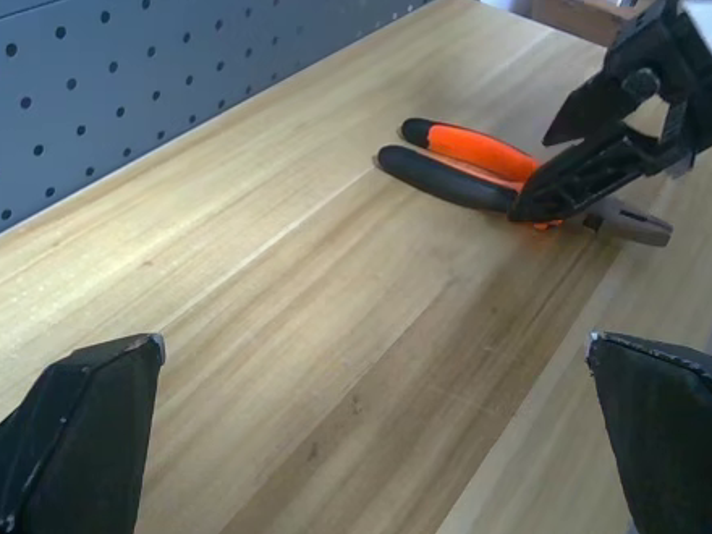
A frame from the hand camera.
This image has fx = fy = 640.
What distance is the spot at x=211, y=492 from the camera at?
21.8 cm.

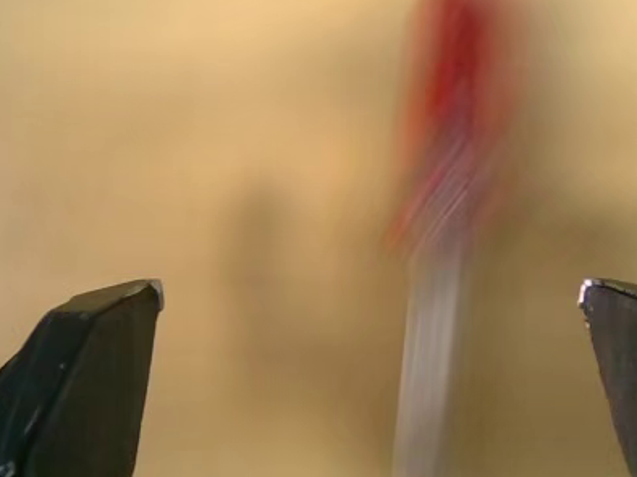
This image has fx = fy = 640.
What distance is the spot at x=122, y=322 from the camera at?
8.5 cm.

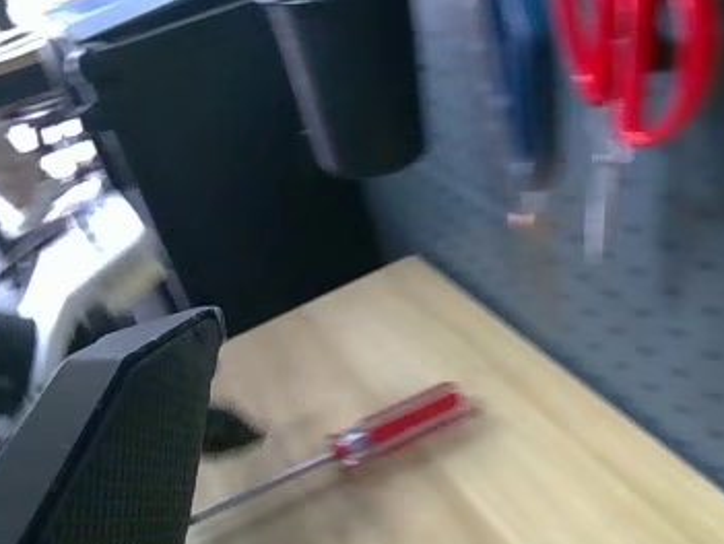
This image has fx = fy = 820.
What distance is the spot at x=324, y=118 from the camera at?
42.3 cm.

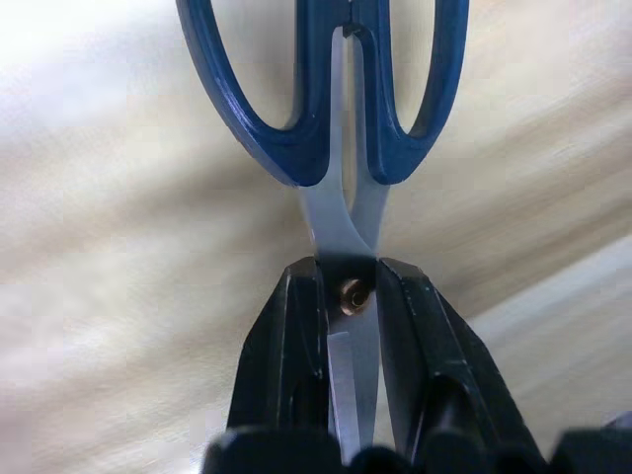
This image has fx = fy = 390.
What distance is the spot at x=475, y=265 from the camera at?
15.3 cm.

